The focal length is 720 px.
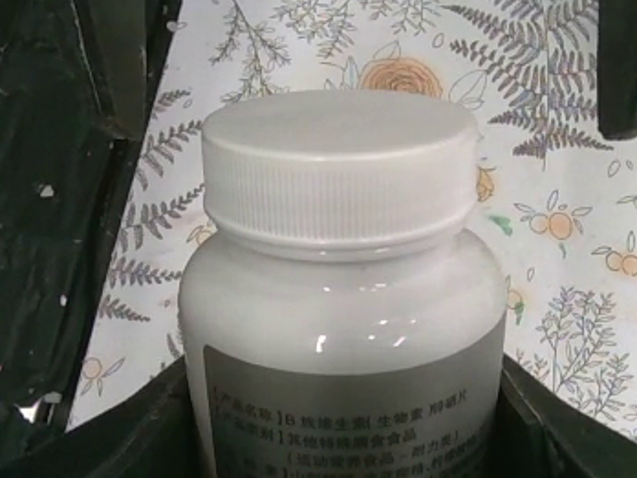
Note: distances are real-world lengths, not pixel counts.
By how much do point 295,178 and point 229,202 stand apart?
0.47 inches

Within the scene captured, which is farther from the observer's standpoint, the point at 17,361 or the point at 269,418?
the point at 17,361

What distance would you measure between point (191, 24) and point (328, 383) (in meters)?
0.301

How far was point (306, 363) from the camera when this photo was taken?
92mm

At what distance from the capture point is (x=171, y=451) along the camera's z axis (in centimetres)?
10.6

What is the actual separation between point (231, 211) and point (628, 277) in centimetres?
27.0

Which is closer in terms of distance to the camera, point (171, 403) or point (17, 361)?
point (171, 403)

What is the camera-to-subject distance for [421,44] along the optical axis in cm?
35.7

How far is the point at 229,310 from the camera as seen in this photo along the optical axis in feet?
0.319

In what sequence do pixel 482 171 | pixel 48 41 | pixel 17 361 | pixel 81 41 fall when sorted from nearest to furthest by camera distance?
pixel 81 41, pixel 17 361, pixel 482 171, pixel 48 41

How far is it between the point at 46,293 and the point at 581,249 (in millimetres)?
239

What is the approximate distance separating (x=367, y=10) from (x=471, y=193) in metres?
0.285

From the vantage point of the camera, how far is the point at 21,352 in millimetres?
310

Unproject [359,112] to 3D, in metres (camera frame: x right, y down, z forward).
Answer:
(0.006, -0.018, 0.105)

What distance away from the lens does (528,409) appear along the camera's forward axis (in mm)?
106

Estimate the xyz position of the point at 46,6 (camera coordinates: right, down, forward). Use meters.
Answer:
(-0.039, -0.033, 0.106)

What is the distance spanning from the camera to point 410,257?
9.5 cm

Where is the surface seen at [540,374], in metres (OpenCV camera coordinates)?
(0.096, 0.059, 0.304)

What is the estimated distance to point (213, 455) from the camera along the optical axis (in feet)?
0.359

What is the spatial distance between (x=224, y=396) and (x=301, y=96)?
0.155 feet

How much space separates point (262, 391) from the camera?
0.314ft

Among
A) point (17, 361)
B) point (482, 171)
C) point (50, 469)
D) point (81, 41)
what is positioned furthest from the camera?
point (482, 171)

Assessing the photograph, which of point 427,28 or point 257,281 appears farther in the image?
point 427,28
